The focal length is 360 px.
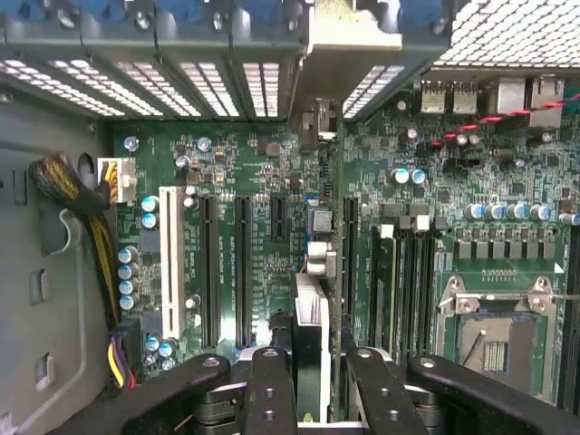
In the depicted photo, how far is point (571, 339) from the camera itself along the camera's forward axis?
0.724 feet

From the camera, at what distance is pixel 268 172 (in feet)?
0.684

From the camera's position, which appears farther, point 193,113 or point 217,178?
point 217,178

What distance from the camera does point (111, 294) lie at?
0.204 meters

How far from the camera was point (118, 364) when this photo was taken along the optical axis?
18.0cm

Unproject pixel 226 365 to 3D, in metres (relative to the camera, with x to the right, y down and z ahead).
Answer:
(-0.018, 0.041, 0.100)

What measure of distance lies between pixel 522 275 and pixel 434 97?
4.83 inches

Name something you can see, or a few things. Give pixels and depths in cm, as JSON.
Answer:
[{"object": "green motherboard", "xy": [245, 163], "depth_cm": 20.7}, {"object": "empty CPU socket", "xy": [494, 335], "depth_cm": 21.9}, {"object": "gpu", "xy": [312, 313], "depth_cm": 12.5}]

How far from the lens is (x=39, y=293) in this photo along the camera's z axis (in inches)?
6.02

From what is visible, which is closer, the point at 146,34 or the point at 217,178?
the point at 146,34

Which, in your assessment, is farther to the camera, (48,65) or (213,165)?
(213,165)

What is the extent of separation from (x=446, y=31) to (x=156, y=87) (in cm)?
10.4

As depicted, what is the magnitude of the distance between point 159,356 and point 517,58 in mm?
246

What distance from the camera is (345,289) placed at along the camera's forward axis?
0.696 ft

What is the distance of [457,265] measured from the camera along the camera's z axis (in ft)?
0.713

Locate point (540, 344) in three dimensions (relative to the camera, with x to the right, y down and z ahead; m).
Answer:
(0.159, 0.078, 0.223)

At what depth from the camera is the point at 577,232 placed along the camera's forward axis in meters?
0.215

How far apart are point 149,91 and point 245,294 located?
0.401ft
